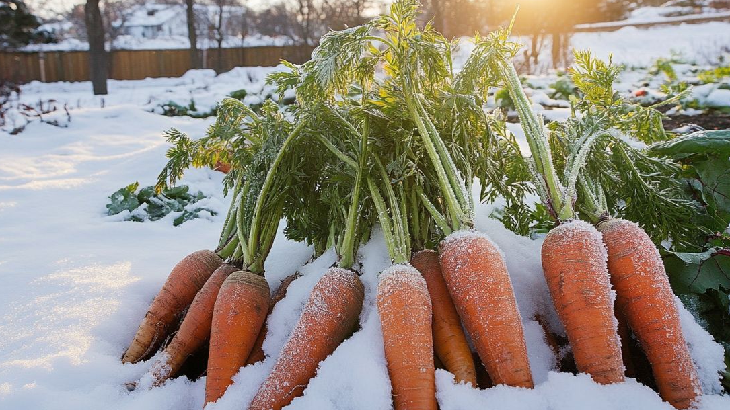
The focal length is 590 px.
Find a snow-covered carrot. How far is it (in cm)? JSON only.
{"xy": [567, 238], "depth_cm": 50.5}
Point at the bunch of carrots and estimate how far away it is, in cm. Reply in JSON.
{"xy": [424, 218], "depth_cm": 56.8}
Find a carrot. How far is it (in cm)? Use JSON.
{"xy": [410, 357], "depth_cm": 48.6}
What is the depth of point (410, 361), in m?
0.49
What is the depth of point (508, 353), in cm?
48.4
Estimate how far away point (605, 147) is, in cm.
57.1
